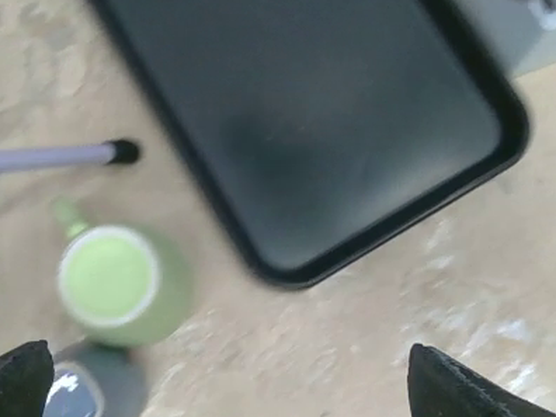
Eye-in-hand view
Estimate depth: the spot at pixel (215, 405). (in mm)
418 millimetres.
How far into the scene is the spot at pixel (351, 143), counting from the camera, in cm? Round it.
46 centimetres.
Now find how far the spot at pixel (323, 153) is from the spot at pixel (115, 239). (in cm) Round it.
19 centimetres.
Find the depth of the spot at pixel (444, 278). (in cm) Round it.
45 centimetres.
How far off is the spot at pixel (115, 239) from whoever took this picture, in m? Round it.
0.34 metres.
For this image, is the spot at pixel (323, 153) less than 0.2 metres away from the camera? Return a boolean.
False
